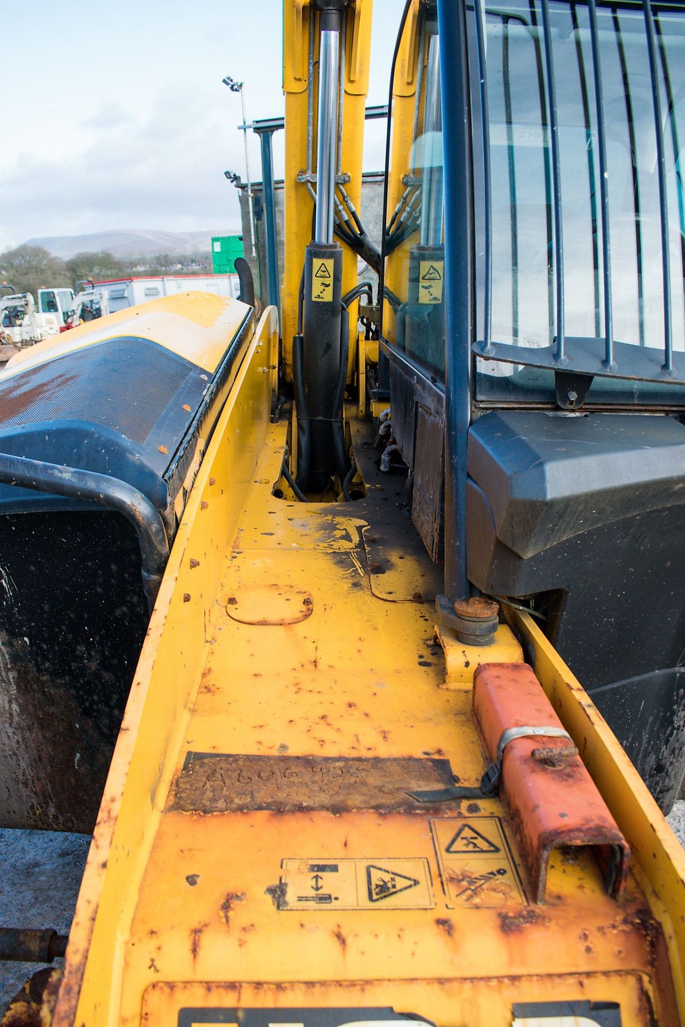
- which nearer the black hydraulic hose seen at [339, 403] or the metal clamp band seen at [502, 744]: the metal clamp band
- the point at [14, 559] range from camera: 5.1 ft
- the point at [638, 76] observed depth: 4.8 ft
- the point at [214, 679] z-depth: 4.9 ft
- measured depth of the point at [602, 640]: 4.9 ft
